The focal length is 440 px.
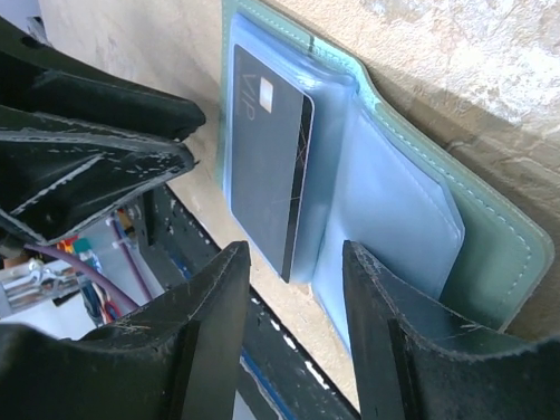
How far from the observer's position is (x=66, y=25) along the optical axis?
43.6cm

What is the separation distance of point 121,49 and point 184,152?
0.185m

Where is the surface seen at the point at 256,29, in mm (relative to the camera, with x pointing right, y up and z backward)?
(-9, 65, -157)

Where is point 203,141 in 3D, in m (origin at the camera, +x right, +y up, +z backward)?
(-0.044, 0.040, -0.254)

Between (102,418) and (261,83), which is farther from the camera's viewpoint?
(261,83)

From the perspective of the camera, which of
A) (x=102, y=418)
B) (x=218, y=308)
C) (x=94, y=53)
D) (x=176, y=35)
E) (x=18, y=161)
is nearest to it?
(x=102, y=418)

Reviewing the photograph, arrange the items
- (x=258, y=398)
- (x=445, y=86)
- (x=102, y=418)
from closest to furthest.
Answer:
(x=102, y=418) → (x=445, y=86) → (x=258, y=398)

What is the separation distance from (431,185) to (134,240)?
0.406m

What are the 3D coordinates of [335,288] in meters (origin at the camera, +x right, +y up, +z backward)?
(0.021, -0.030, -0.168)

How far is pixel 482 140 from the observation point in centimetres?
10.9

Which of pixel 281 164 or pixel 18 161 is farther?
pixel 18 161

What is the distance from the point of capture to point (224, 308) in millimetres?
100

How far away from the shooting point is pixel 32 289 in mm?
677

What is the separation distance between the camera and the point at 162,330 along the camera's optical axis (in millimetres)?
75

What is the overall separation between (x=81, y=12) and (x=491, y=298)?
39.6cm

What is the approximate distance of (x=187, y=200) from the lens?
310mm

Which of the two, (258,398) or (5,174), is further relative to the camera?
(258,398)

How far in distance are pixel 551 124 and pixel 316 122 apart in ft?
0.216

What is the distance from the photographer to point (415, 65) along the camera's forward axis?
0.118 m

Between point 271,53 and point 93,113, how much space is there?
98 millimetres

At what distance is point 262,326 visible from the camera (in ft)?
0.866

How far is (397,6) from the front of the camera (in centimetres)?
11.7

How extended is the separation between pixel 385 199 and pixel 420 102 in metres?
0.029
